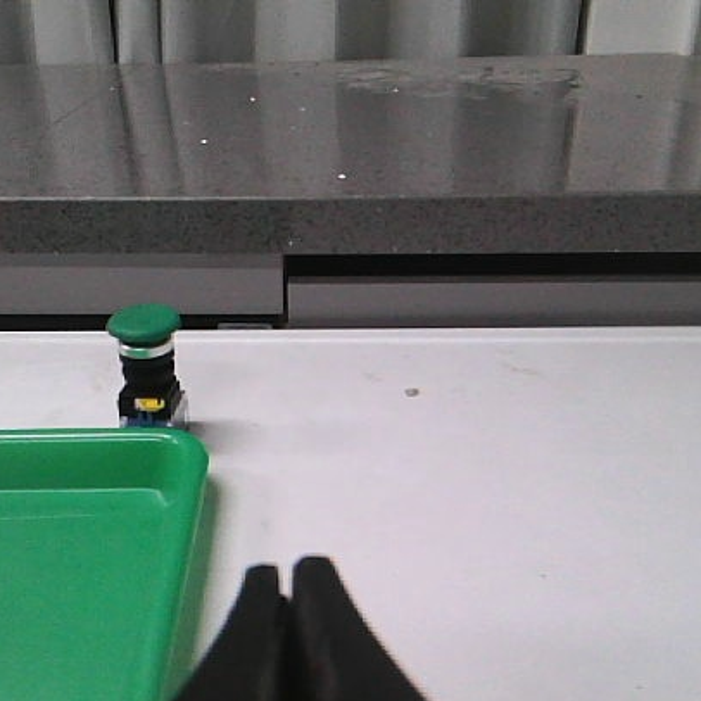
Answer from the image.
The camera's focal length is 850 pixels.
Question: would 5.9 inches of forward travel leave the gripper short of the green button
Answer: yes

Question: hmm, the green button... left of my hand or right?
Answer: Looks like left.

